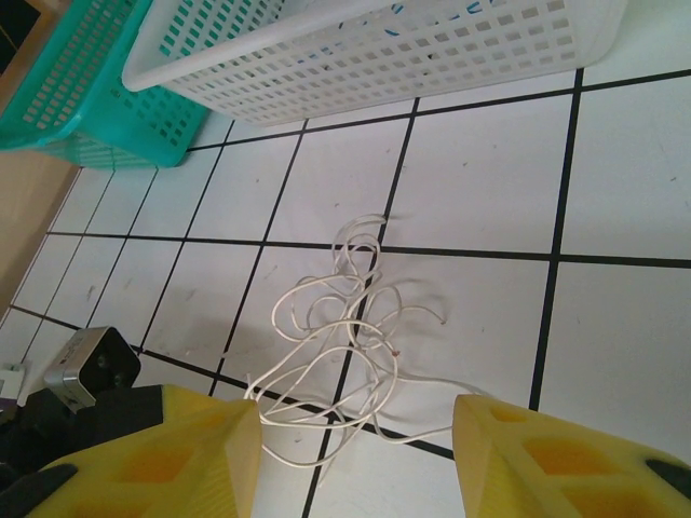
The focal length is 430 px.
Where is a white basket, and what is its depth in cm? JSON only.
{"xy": [265, 62], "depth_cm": 25.6}
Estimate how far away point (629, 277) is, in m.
0.18
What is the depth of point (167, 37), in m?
0.34
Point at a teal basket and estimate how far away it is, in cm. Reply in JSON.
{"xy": [61, 97], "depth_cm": 50.6}
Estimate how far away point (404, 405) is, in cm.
21.5
